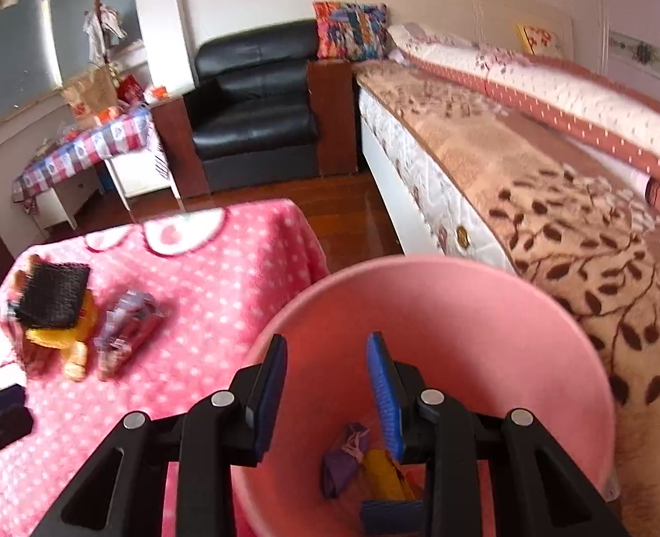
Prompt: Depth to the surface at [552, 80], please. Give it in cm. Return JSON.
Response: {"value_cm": 39.2}

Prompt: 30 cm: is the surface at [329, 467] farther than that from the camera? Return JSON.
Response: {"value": false}

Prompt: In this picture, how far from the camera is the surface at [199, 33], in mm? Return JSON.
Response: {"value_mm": 1359}

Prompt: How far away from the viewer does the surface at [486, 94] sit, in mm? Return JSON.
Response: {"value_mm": 626}

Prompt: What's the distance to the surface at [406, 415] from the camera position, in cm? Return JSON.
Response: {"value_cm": 7.3}

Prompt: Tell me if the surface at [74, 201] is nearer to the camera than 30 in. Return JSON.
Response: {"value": false}

